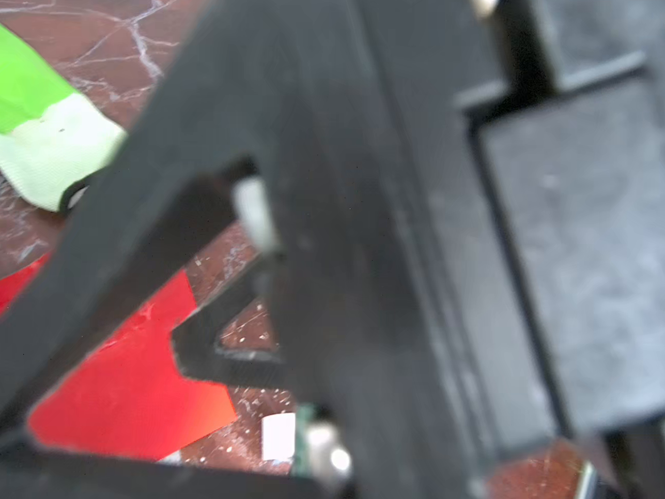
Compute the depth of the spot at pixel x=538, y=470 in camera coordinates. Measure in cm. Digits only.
26.6
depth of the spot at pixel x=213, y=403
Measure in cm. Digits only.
21.9
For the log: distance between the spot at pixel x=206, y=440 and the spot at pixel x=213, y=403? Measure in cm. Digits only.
2.0
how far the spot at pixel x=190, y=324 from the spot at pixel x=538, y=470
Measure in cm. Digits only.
30.3
